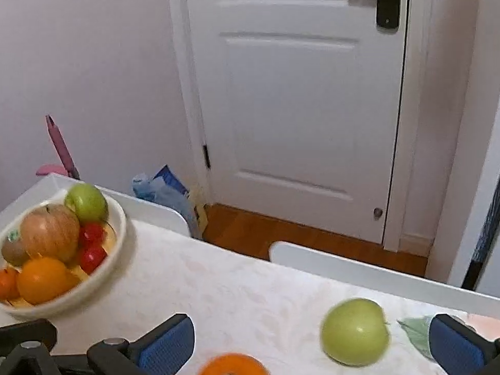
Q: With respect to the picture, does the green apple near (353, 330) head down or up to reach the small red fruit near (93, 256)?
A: up
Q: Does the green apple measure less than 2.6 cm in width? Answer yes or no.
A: No.
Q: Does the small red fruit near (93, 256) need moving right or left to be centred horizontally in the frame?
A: right
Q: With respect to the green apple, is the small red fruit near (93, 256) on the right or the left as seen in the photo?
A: left
